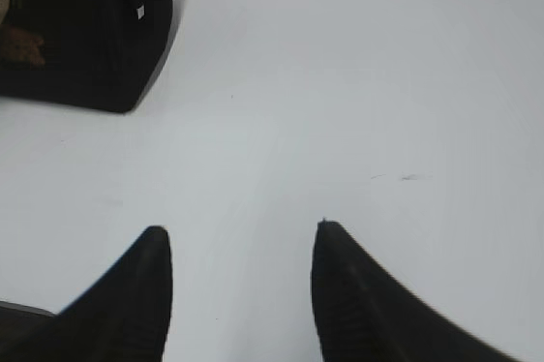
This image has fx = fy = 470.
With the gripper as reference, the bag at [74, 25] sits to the left.
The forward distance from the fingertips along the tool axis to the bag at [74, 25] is 12 inches.
